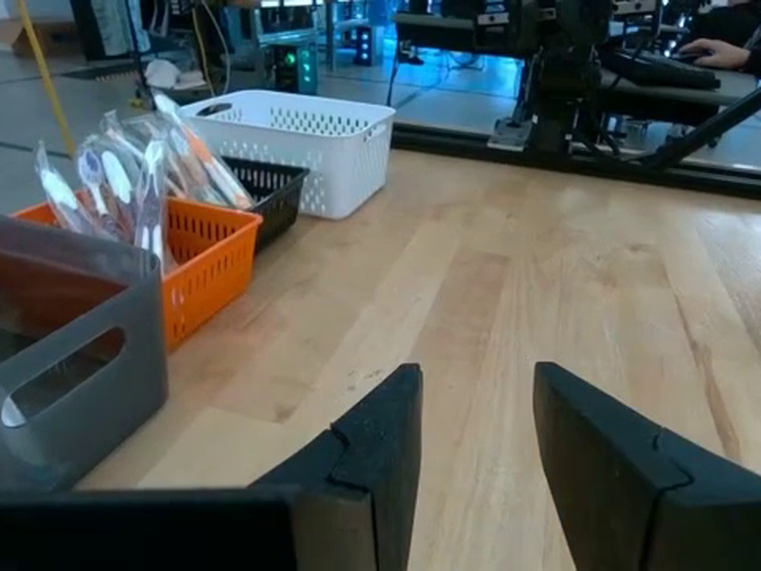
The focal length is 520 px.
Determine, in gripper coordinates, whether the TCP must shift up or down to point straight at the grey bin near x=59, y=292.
down
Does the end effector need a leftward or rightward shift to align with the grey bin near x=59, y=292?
left
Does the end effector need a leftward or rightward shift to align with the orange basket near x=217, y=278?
left
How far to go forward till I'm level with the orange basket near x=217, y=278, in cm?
around 22.6 cm
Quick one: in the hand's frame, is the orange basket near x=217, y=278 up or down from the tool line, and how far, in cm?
down 5.3 cm
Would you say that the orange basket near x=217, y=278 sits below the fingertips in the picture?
no
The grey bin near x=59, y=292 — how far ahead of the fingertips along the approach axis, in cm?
around 18.1 cm
